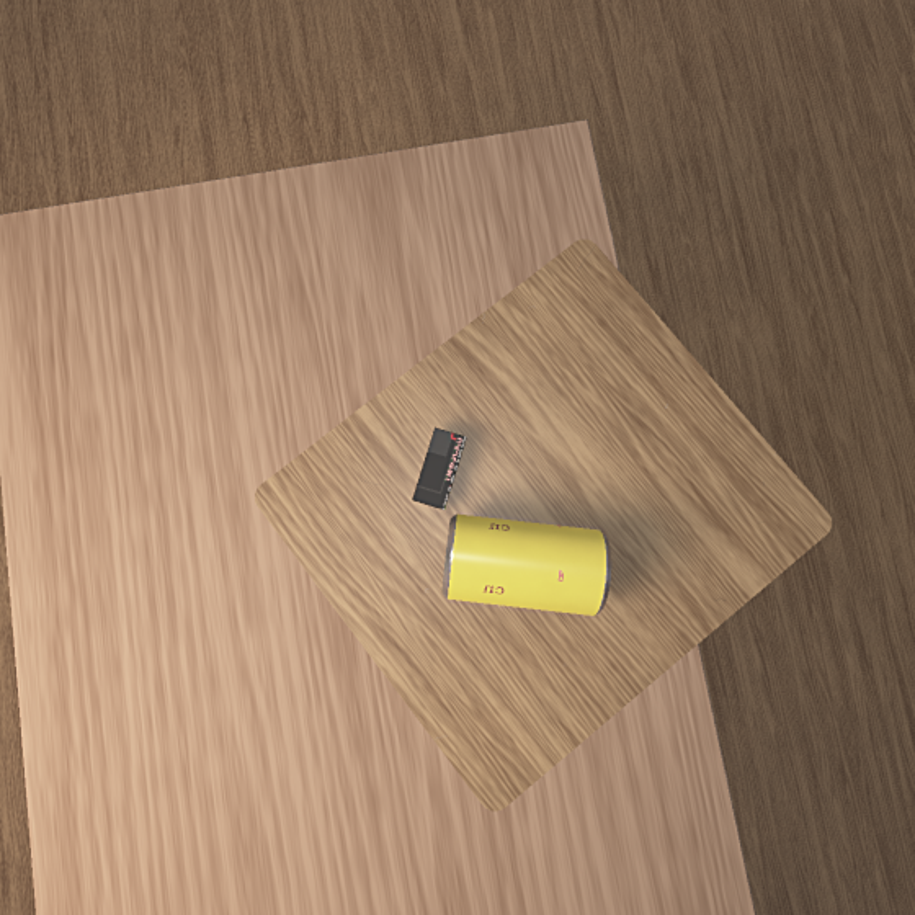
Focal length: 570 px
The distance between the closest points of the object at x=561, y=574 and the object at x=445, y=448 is 1.1 cm.
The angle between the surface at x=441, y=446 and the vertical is 90 degrees.
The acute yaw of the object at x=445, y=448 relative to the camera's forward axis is 19 degrees.
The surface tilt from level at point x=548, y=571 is 2 degrees.
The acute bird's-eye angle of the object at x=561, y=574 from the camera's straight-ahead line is 82 degrees.
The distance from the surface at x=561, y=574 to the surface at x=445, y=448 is 13.9 cm.
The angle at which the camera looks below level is 84 degrees.
